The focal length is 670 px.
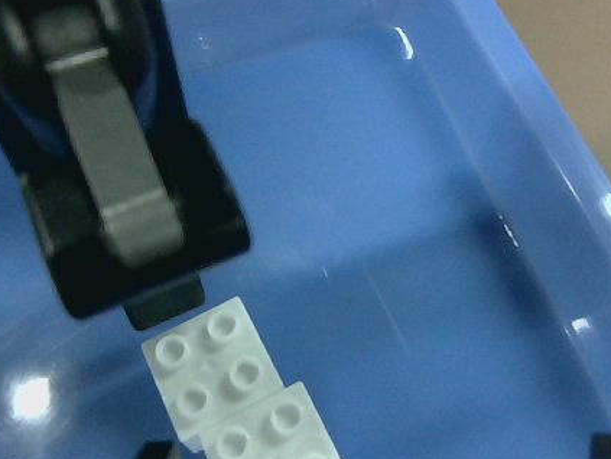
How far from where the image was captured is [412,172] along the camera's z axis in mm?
246

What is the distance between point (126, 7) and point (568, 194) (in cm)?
15.2

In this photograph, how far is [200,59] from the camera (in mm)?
268

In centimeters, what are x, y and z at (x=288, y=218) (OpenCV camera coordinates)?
(-0.6, -0.4, 24.0)

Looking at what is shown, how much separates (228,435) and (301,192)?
9.3 centimetres

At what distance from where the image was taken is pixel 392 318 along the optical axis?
0.221 meters

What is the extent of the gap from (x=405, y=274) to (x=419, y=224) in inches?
0.80

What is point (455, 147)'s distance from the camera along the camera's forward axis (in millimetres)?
250

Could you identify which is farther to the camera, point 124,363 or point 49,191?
point 124,363

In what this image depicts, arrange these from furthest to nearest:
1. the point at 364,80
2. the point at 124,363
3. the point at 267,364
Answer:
the point at 364,80, the point at 124,363, the point at 267,364

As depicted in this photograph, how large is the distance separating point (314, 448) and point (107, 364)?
7.5 cm

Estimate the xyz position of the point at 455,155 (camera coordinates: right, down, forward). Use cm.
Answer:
(5.6, -2.8, 24.8)

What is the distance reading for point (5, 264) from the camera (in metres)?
0.237

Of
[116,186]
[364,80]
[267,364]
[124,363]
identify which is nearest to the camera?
[116,186]

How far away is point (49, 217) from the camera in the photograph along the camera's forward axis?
0.116 metres

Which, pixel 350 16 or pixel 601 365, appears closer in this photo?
pixel 601 365

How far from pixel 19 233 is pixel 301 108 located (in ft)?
0.370

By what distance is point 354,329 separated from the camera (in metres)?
0.220

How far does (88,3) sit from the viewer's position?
99mm

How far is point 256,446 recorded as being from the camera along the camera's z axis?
185mm

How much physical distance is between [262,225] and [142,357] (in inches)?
2.35

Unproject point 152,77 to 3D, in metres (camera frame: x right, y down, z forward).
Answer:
(-0.026, -0.026, 0.115)
